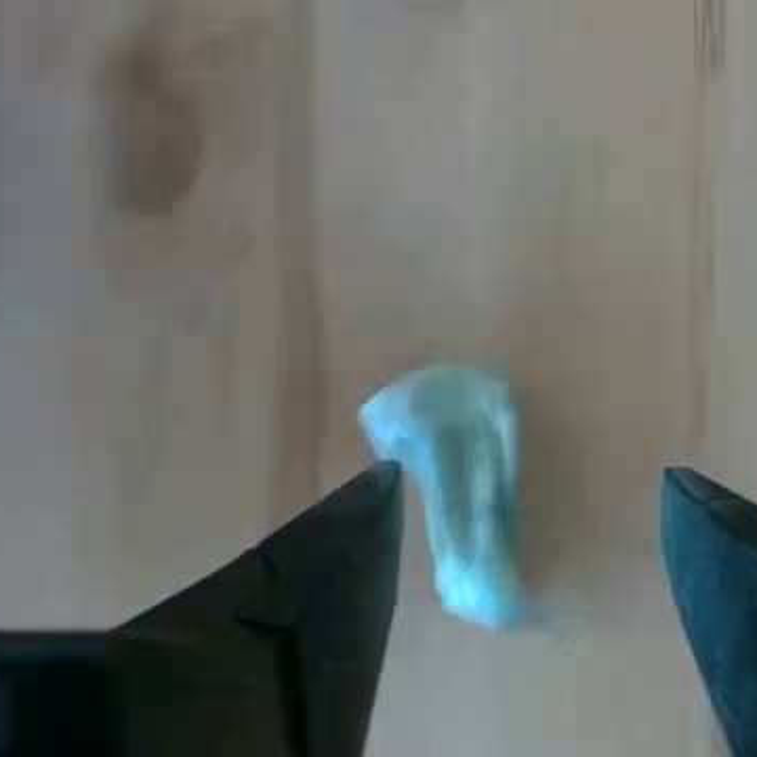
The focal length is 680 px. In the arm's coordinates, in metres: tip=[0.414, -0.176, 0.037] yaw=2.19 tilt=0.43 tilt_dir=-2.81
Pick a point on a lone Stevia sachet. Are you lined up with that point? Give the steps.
Lone Stevia sachet: at (457, 495)
Going straight down, the gripper lands at: (520, 494)
Error right in the image ≈ -0.012 m
Error up in the image ≈ 0.000 m
Image right, in the arm's axes = (cos(yaw), sin(yaw)) = (cos(2.19), sin(2.19)) = (-0.580, 0.814)
Image up, in the arm's axes = (-sin(yaw), cos(yaw)) = (-0.814, -0.580)
Move = error right · image right + error up · image up = -0.012 · (-0.580, 0.814) + 0.000 · (-0.814, -0.580) = (0.007, -0.010) m
New position = tip + move = (0.414, -0.176) + (0.007, -0.010) = (0.421, -0.186) m
Length of the move = √(0.007² + (-0.010)²) = 0.012 m
Lined up (within 0.02 m)? 0.012 < 0.02, so yes
